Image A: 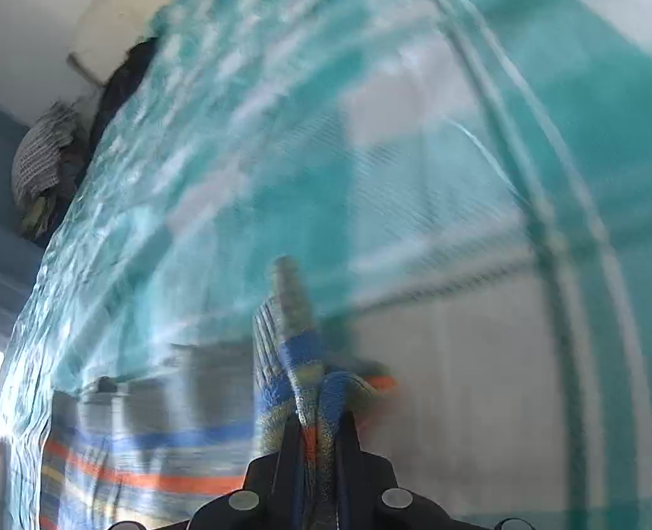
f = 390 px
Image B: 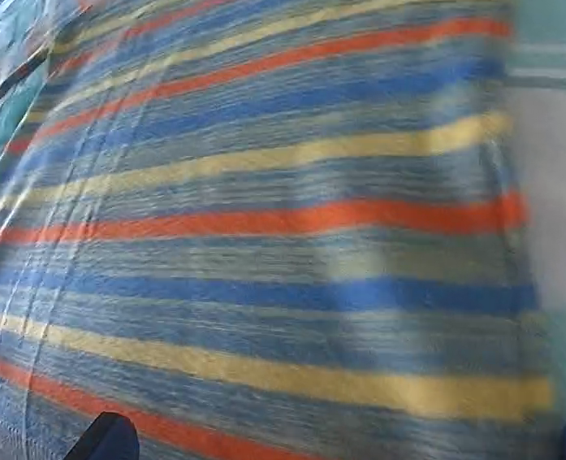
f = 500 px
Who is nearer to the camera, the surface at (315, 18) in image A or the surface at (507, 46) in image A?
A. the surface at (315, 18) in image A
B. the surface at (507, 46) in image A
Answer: B
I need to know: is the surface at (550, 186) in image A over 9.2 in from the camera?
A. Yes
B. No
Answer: B
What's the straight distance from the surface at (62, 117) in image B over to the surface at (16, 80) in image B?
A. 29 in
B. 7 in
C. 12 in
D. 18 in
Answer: B
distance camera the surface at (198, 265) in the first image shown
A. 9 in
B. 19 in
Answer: A
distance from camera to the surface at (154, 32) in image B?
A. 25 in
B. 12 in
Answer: B
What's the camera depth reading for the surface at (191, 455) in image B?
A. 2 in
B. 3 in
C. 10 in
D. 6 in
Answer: D
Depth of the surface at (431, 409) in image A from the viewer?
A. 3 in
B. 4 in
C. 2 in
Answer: B
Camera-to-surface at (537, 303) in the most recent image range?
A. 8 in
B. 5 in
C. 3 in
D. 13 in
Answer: B
